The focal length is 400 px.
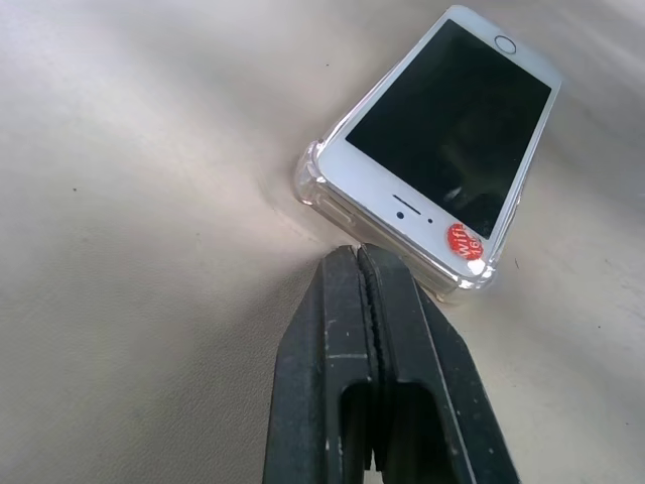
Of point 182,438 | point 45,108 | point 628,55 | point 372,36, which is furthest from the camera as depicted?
point 628,55

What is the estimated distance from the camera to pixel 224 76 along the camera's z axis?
0.121 meters

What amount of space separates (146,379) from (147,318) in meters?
0.013

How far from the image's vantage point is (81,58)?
0.357 ft

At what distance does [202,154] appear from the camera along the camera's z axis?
4.20 inches

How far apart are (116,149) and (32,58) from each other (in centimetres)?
3.7

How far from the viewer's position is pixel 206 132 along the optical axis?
0.111m

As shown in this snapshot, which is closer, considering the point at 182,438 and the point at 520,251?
the point at 182,438

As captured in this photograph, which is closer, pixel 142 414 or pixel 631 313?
pixel 142 414

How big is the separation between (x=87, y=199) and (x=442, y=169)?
0.313 feet

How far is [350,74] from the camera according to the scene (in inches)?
5.41

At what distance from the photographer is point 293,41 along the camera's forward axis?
0.138m

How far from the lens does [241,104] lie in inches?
4.66

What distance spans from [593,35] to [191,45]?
0.221 meters

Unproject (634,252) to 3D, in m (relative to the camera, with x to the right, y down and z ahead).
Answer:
(0.112, 0.003, 0.141)

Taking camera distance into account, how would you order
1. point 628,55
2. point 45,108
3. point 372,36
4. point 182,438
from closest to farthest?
point 182,438 → point 45,108 → point 372,36 → point 628,55

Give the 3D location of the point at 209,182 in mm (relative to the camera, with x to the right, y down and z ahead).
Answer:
(-29, -16, 104)

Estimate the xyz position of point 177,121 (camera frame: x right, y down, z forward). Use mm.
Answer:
(-40, -34, 109)

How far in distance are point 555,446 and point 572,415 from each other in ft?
0.035

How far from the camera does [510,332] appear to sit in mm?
109

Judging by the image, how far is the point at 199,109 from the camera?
0.371 ft

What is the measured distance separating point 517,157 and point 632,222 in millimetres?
60

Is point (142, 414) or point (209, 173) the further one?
point (209, 173)
